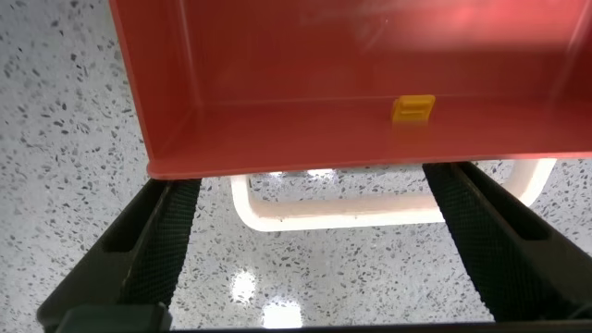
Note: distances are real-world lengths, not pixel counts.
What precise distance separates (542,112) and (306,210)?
121 mm

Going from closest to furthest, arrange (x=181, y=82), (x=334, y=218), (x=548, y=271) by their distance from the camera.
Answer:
1. (x=548, y=271)
2. (x=181, y=82)
3. (x=334, y=218)

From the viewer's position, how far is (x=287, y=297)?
0.733ft

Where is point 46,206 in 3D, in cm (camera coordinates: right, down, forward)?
(-14.3, 2.4, 17.3)

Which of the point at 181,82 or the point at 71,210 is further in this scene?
the point at 71,210

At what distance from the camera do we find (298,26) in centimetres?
13.4

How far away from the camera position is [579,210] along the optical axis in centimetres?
20.3

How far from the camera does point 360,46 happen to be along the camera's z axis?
13.8 cm

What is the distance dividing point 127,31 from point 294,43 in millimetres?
75

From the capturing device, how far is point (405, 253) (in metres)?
0.210

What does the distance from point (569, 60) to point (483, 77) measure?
4.0 centimetres

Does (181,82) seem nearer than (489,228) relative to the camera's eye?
No

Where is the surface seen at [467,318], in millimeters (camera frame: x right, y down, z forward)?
(150, 130, 251)

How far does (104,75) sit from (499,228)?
16.8 centimetres

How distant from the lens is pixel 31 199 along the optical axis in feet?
0.557

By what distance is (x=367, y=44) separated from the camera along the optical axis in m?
0.138

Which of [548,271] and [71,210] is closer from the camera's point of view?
[548,271]

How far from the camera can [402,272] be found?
21.9 centimetres

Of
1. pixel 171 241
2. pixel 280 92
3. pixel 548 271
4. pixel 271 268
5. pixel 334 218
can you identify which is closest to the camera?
pixel 548 271

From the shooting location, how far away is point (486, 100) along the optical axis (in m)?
0.143

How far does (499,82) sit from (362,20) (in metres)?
0.076

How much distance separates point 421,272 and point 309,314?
3.59 inches

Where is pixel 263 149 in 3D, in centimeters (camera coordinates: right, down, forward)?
(-0.9, -0.5, 9.9)
